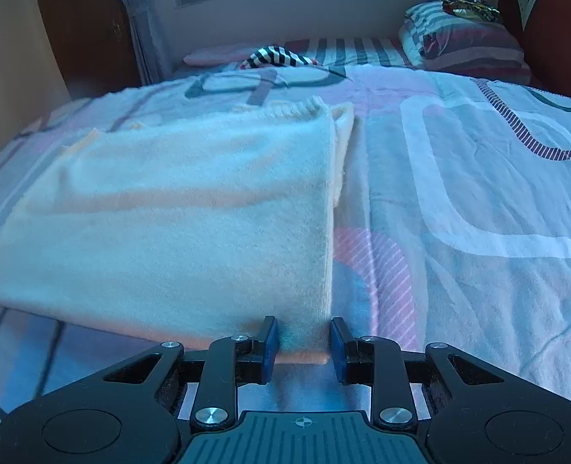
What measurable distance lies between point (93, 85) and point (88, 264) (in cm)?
252.8

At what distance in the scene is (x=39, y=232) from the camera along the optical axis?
251 mm

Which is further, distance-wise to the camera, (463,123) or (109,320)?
(463,123)

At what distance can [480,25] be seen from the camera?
2.915 ft

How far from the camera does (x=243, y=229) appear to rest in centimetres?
20.8

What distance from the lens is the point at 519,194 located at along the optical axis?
0.207m

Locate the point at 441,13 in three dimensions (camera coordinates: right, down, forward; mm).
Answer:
(674, -995, 1022)

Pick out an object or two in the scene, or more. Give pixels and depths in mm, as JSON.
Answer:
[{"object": "folded cream garment", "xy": [170, 228], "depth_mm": 220}]

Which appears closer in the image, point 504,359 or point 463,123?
point 504,359

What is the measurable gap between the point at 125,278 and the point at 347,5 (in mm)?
1917

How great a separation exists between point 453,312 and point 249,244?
130 mm

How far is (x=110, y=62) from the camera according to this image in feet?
5.904

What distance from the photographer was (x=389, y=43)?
144.1cm

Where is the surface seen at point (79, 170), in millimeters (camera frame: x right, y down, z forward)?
(-240, -74, 304)

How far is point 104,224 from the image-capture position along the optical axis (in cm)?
23.6

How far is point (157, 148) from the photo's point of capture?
0.305 meters

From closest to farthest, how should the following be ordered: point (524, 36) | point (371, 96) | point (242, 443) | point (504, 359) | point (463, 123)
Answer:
1. point (242, 443)
2. point (504, 359)
3. point (463, 123)
4. point (371, 96)
5. point (524, 36)

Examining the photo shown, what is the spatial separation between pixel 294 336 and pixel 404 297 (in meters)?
0.068
